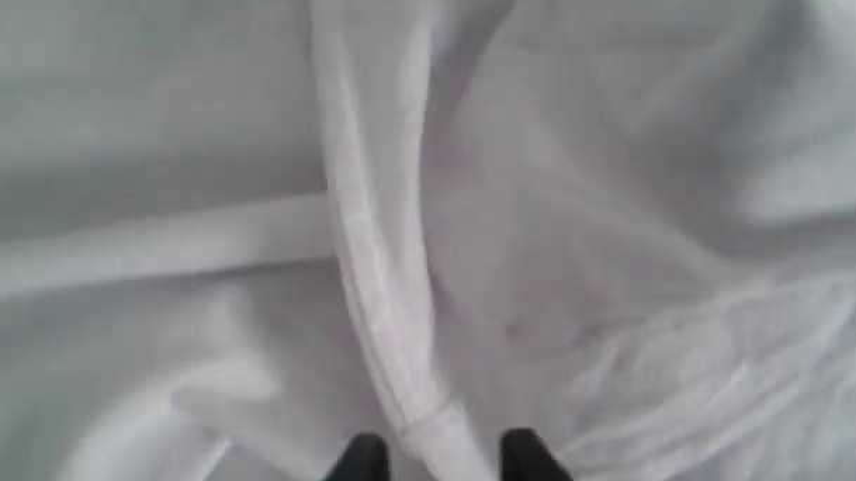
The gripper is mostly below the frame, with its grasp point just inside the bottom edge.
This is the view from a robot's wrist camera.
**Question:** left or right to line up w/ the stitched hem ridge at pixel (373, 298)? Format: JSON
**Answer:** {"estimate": "left"}

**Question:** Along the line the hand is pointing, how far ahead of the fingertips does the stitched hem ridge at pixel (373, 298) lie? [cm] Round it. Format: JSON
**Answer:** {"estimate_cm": 10}

